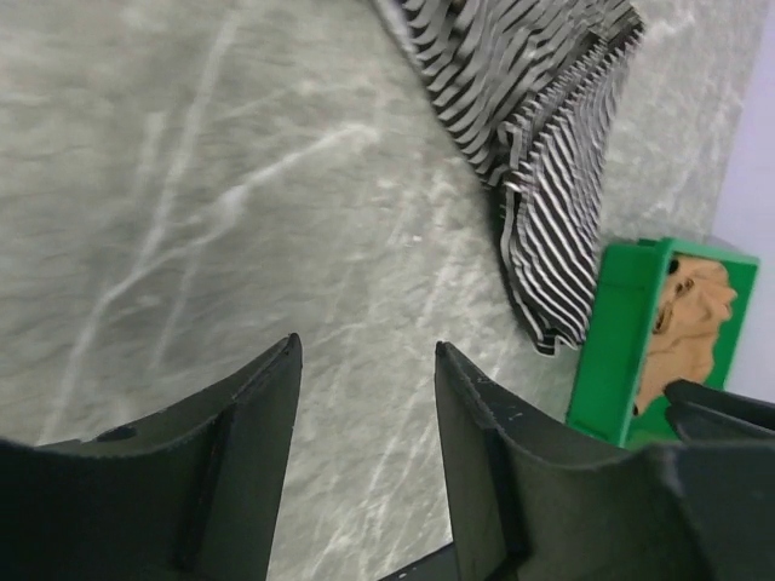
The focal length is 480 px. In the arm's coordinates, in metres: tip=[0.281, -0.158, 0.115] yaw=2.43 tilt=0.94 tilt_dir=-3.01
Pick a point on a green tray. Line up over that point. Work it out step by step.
Green tray: at (633, 269)
Going straight down, the gripper lands at: (227, 292)
Offset right in the image ≈ 0.370 m
Offset up in the image ≈ -0.024 m, after correcting for the viewing angle (in raw pixels, the point is above the landing spot)
Image right, in the arm's axes = (cos(yaw), sin(yaw)) = (cos(2.43), sin(2.43)) = (-0.757, 0.653)
Image up, in the arm's axes = (-sin(yaw), cos(yaw)) = (-0.653, -0.757)
Move = offset right × image right + offset up × image up = 0.370 × (-0.757, 0.653) + (-0.024) × (-0.653, -0.757) = (-0.264, 0.260) m
New position = tip + move = (0.281, -0.158) + (-0.264, 0.260) = (0.017, 0.102) m
Length of the move = √((-0.264)² + 0.260²) = 0.371 m
Lined up to begin with (within 0.02 m)? 0.371 ≥ 0.02, so no
